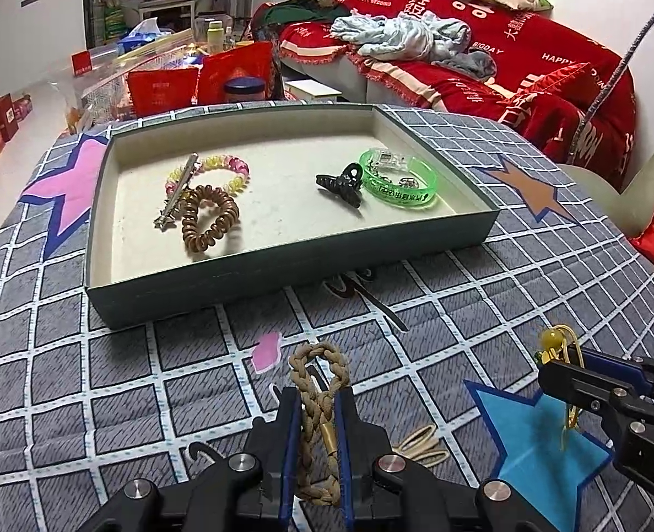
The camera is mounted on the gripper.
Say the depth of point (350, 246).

7.9in

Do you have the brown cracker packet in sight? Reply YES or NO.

NO

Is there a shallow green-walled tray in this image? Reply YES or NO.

YES

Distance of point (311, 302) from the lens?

7.8in

